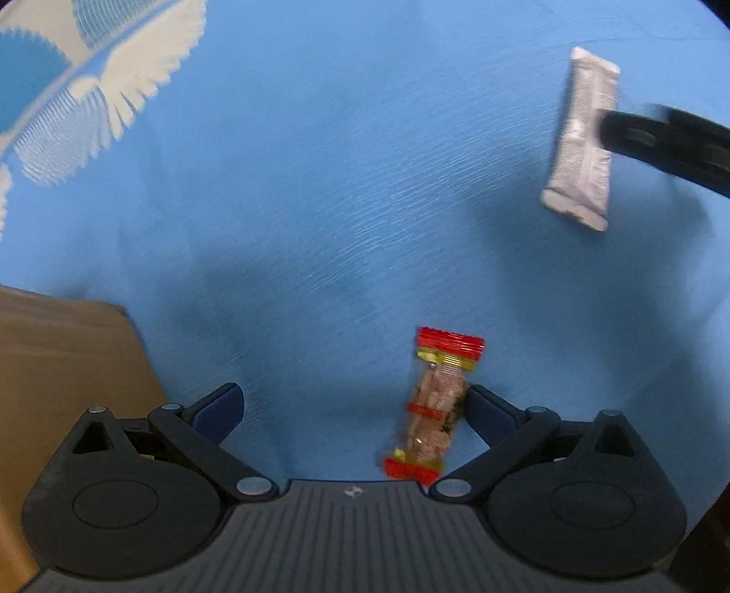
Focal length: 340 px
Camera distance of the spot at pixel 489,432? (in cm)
11 cm
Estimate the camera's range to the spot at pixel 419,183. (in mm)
143 mm
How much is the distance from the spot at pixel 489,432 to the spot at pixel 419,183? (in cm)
11 cm
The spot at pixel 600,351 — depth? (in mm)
124 mm
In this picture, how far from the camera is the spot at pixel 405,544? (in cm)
4 cm
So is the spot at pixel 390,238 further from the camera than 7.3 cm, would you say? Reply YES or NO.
YES
